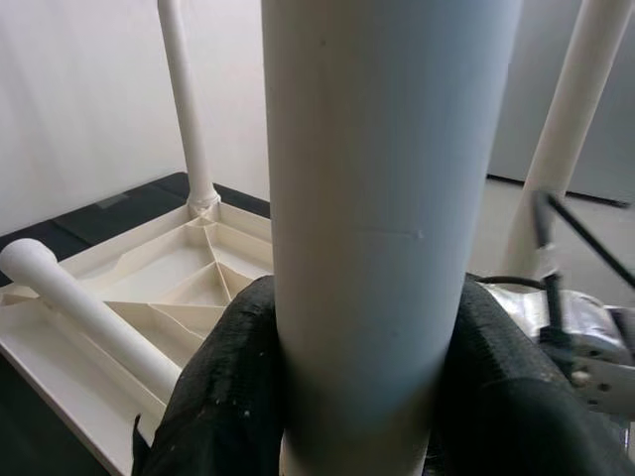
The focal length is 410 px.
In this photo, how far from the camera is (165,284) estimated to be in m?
0.53

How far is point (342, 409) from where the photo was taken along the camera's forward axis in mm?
65

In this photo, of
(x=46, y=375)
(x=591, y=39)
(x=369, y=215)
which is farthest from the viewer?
(x=46, y=375)

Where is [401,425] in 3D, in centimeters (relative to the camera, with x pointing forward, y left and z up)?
(6.7, -1.3, -3.1)

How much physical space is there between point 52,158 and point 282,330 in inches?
30.19

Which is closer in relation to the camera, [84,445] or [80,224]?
[84,445]

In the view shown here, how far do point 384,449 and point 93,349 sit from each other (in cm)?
45.1

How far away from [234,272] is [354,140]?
48.9 centimetres

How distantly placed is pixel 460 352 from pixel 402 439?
1.9cm

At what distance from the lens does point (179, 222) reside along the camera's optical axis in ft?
2.09

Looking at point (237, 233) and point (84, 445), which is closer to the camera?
point (84, 445)

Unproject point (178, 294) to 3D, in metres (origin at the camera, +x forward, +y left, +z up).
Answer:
(0.505, 0.180, -0.071)

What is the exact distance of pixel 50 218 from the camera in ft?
2.30

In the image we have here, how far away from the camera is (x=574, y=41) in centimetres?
32.1

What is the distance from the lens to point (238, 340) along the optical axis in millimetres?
65

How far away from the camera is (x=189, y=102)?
0.58 metres

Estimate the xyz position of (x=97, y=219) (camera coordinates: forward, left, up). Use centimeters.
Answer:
(69.5, 38.7, 2.9)

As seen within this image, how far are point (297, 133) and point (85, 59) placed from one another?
76.3 cm

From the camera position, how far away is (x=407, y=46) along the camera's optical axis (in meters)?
0.05

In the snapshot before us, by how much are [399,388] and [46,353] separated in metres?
0.50

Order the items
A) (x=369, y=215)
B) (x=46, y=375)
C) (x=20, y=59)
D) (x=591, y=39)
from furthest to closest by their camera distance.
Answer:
(x=20, y=59) → (x=46, y=375) → (x=591, y=39) → (x=369, y=215)

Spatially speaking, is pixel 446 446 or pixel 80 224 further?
pixel 80 224

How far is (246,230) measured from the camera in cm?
62.0
